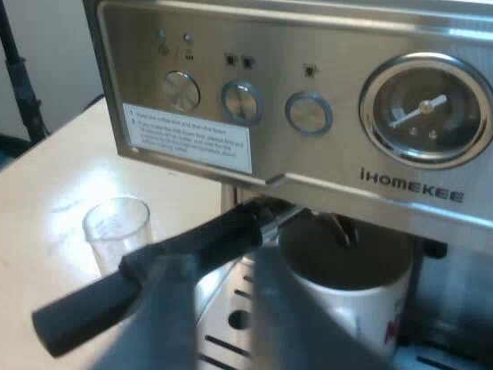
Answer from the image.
From this photo, how wide is the round button located at column 179, row 86? [cm]
Looks like 1.9 cm.
Figure out whether the round button located at column 179, row 86 or the espresso machine located at column 313, row 78 is nearer the camera.
Closer: the espresso machine
Report the point-to-point distance between the espresso machine located at column 313, row 78 and the mug located at column 353, row 267. [cm]
They're about 14.8 cm apart.
